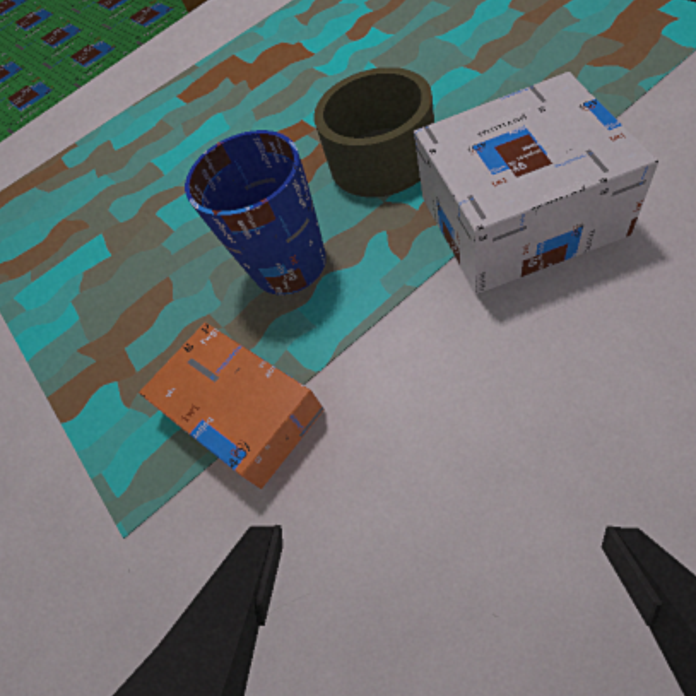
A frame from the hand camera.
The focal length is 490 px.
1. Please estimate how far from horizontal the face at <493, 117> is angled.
Approximately 0°.
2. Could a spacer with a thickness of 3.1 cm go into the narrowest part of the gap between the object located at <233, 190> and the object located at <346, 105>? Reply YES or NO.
YES.
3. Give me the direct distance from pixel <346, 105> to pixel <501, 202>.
Approximately 19.5 cm.
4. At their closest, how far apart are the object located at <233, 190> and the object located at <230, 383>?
Approximately 4.7 cm.
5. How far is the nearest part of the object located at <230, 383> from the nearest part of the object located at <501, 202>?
Approximately 12.7 cm.
